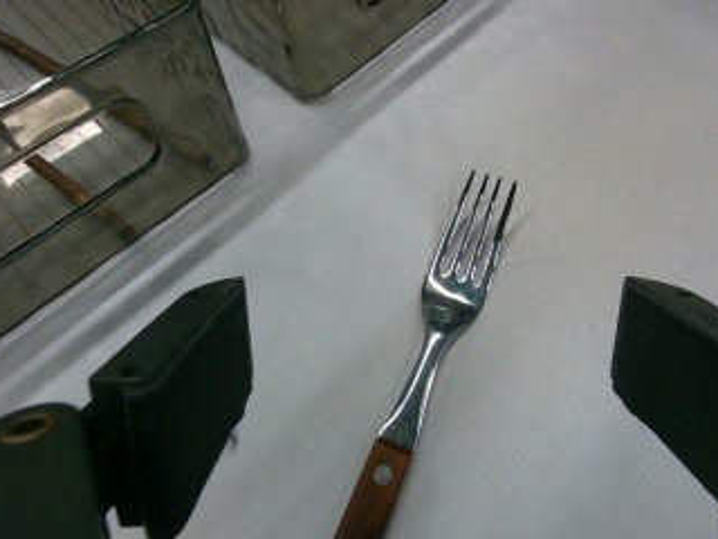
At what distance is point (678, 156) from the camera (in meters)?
0.205

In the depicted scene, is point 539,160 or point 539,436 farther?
point 539,160

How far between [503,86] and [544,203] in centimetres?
6.7

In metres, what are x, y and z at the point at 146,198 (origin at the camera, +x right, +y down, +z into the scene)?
(-0.079, -0.027, 0.189)

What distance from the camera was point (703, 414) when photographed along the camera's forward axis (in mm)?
72

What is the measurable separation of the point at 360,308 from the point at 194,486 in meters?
0.115

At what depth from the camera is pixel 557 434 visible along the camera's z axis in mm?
160

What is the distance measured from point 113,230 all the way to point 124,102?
0.053 meters

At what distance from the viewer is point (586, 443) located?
0.519 feet

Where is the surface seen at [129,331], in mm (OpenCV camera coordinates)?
(-85, 23, 187)

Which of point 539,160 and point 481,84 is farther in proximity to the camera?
point 481,84

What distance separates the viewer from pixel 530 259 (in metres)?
0.189

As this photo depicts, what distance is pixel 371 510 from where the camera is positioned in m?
0.148

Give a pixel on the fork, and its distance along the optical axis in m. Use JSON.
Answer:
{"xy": [447, 304], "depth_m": 0.180}

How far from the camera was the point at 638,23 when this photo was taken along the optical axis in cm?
24.1

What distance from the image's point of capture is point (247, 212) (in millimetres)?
207

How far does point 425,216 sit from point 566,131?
0.080 metres

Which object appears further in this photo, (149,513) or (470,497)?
(470,497)
